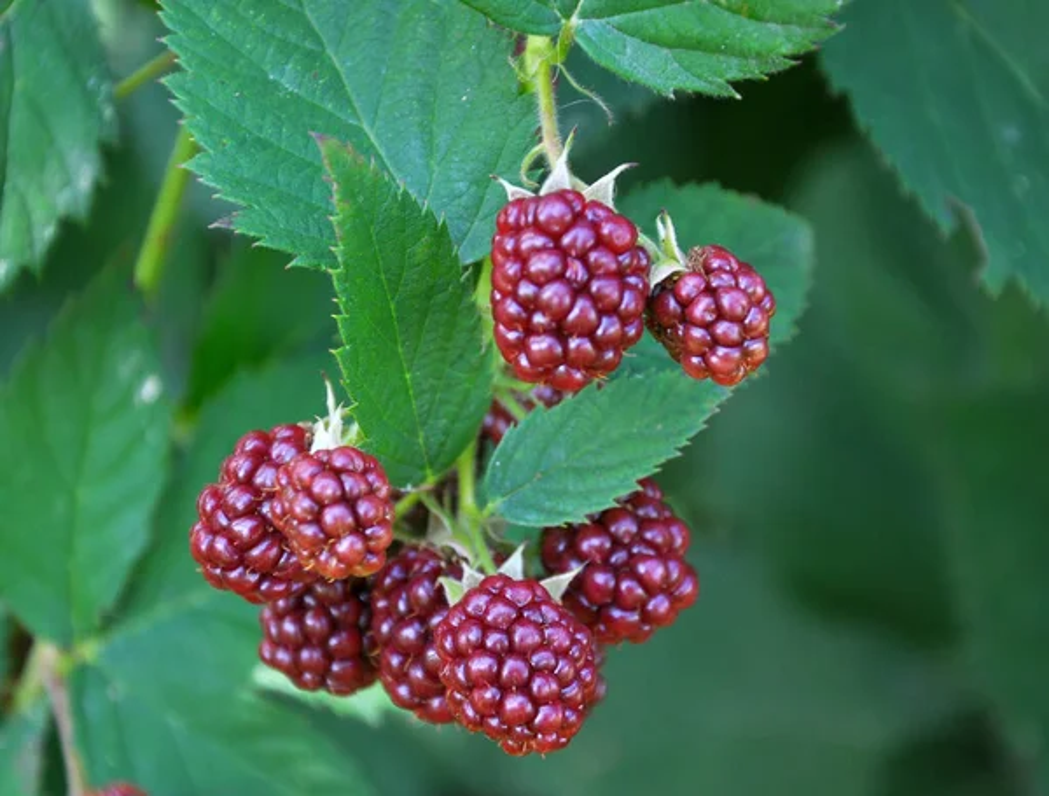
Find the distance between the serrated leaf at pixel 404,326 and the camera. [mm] Close to 207 mm.
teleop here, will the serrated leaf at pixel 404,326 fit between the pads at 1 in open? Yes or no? yes
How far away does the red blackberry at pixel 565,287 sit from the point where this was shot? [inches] It's about 7.4 in away.
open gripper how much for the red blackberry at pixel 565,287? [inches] 0.6 in wide.
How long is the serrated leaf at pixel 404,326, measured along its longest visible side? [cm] Looks like 3.8 cm.
